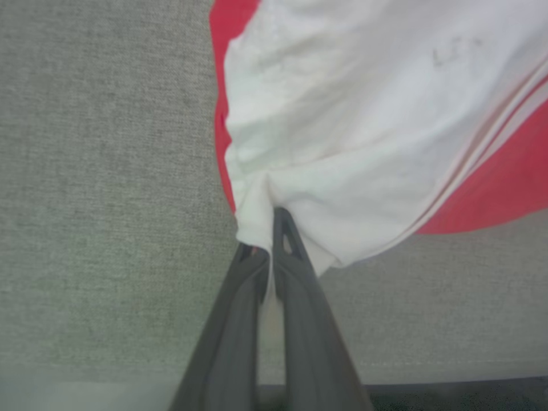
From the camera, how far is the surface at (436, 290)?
roughly 13.7 cm
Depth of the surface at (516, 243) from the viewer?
roughly 13.9 cm
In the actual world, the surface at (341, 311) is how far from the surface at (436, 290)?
roughly 5.0 cm
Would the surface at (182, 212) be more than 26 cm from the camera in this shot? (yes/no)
no
